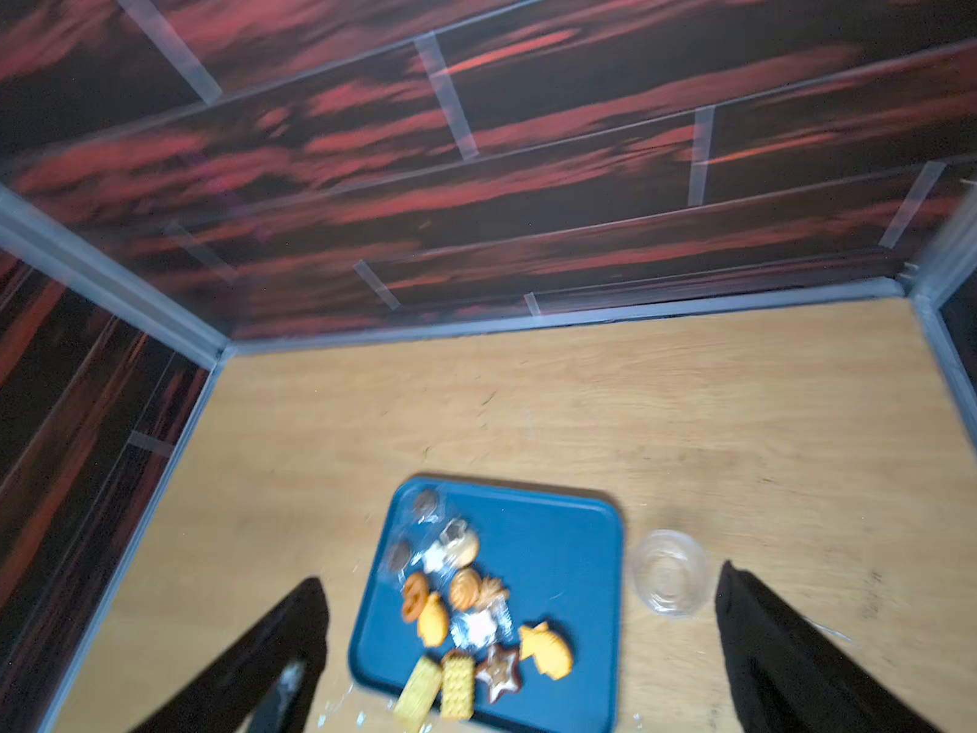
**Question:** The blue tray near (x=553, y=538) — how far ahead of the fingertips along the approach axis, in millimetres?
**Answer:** Around 284 millimetres

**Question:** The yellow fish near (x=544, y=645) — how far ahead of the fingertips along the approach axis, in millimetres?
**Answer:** Around 194 millimetres

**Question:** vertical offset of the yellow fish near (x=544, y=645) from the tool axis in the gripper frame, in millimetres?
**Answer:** Down by 342 millimetres

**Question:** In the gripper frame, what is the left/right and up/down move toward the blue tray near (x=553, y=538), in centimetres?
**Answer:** Right by 3.9 centimetres, then down by 30.0 centimetres

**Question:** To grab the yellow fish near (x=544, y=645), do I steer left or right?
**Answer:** Right

